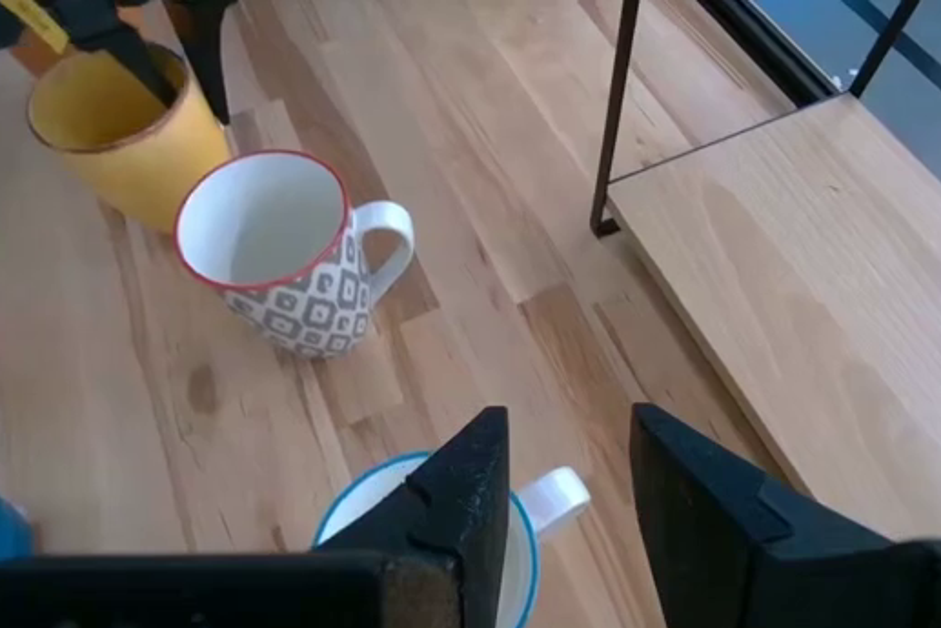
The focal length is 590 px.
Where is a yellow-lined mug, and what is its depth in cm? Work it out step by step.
Position in the image: (142, 146)
Endpoints: (84, 177), (187, 68)
Apparent size = √((187 − 84)² + (177 − 68)²) = 150 px
Real size ≈ 8.4 cm
Depth = focal length × real size / apparent size = 590 × 8.4 / 150 = 33.0 cm
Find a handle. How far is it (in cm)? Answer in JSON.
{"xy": [381, 215], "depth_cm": 29.7}
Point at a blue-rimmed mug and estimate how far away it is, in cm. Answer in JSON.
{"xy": [550, 501], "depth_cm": 23.7}
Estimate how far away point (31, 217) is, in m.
0.41
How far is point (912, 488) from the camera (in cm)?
28.5
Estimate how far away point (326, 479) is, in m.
0.33
